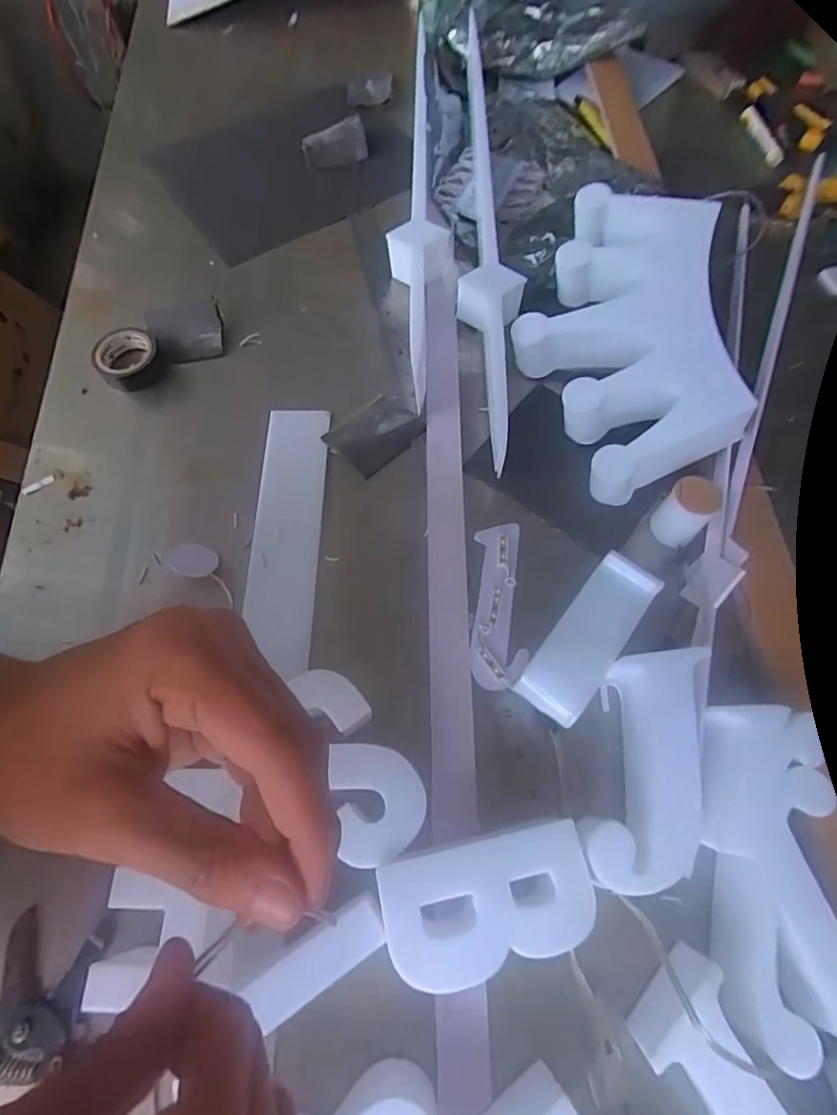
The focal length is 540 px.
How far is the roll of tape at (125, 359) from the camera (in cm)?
48.0
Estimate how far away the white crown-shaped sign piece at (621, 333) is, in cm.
43.8
